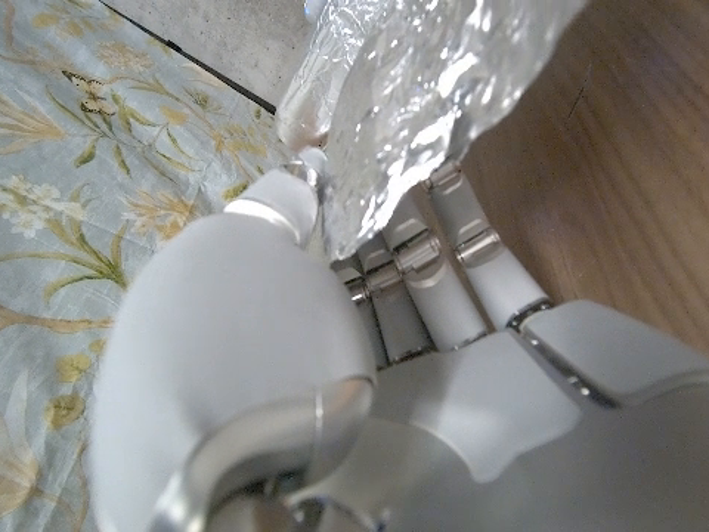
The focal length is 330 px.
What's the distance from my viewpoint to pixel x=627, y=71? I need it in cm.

18.7 centimetres

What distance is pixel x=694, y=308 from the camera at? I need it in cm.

12.1 centimetres

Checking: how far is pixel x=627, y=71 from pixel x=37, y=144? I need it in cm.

60.8 centimetres

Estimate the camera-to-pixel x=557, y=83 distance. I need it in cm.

22.8 centimetres

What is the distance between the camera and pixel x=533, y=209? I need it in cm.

20.3 centimetres

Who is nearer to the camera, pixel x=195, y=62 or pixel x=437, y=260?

pixel x=437, y=260

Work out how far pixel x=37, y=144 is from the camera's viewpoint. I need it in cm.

43.7 centimetres

